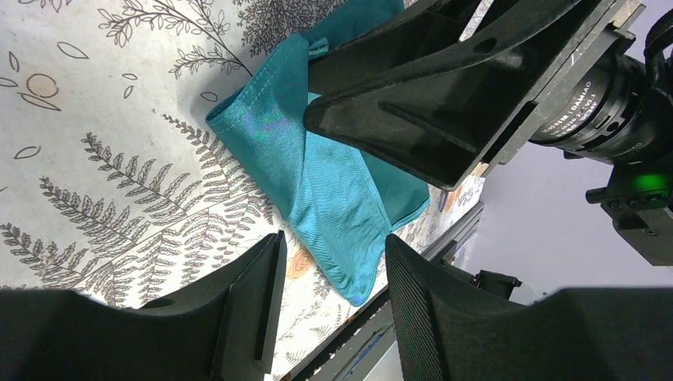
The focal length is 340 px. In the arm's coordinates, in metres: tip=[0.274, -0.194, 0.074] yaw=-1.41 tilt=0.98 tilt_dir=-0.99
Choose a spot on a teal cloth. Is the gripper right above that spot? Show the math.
Teal cloth: pixel (347, 198)
Spot straight below the gripper: (236, 192)
Gap right in the image ≈ 0.091 m
Gap up in the image ≈ -0.044 m
Image right, in the arm's axes = (cos(yaw), sin(yaw)) = (cos(-1.41), sin(-1.41)) = (0.160, -0.987)
Image up, in the arm's axes = (-sin(yaw), cos(yaw)) = (0.987, 0.160)
Move = gap right × image right + gap up × image up = 0.091 × (0.160, -0.987) + (-0.044) × (0.987, 0.160) = (-0.029, -0.097) m
Goal = tip + move = (0.274, -0.194) + (-0.029, -0.097) = (0.245, -0.291) m
Distance to move = √((-0.029)² + (-0.097)²) = 0.101 m
Lined up (within 0.02 m)? 0.101 ≥ 0.02, so no
